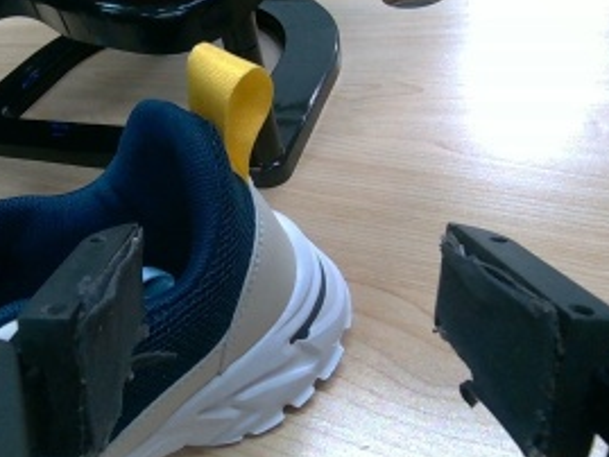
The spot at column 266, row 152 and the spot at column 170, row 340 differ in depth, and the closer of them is the spot at column 170, row 340.
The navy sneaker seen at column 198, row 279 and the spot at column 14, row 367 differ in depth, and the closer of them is the spot at column 14, row 367.
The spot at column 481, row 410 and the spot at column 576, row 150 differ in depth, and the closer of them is the spot at column 481, row 410.
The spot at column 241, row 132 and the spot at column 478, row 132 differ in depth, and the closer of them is the spot at column 241, row 132.
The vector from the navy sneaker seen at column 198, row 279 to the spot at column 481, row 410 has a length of 111 mm.
